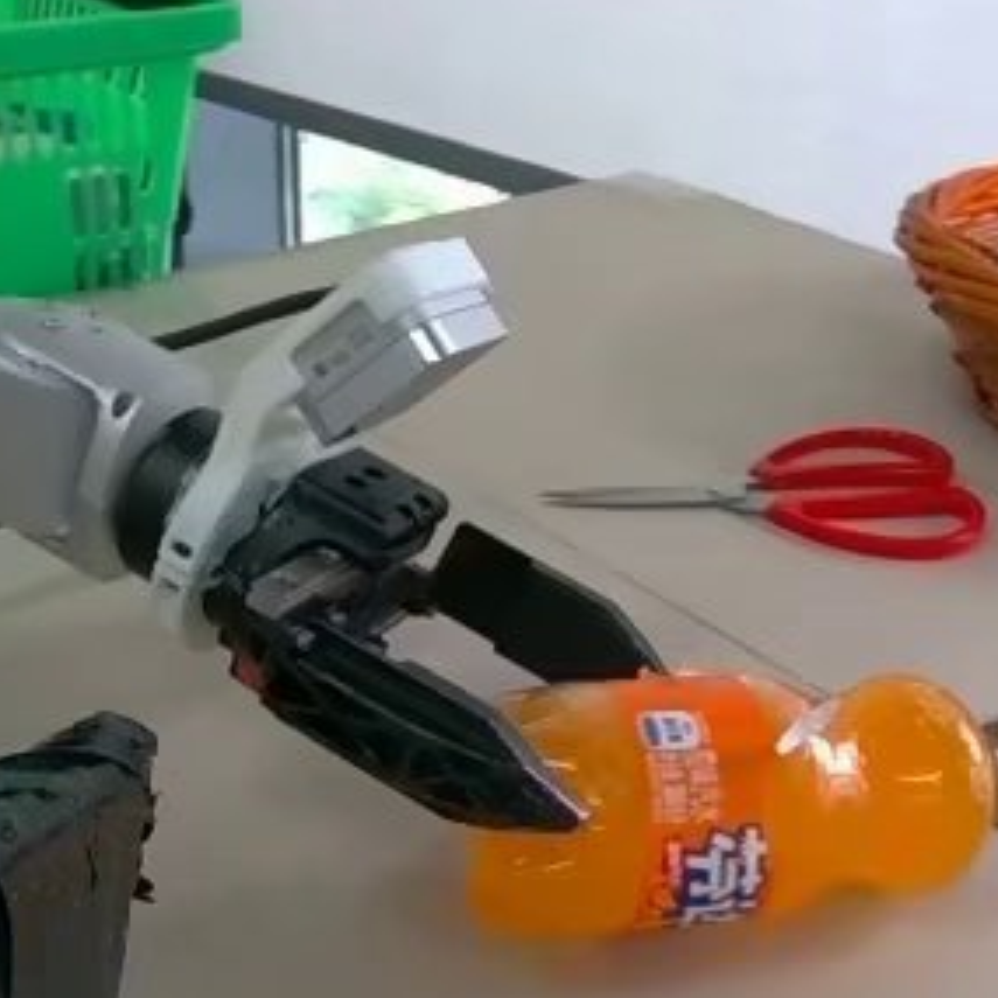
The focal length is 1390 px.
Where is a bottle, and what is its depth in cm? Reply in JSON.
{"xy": [751, 796], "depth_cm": 30.8}
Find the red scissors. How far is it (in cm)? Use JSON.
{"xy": [828, 481], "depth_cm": 52.3}
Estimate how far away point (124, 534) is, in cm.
34.0
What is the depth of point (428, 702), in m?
0.30
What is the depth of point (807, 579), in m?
0.47
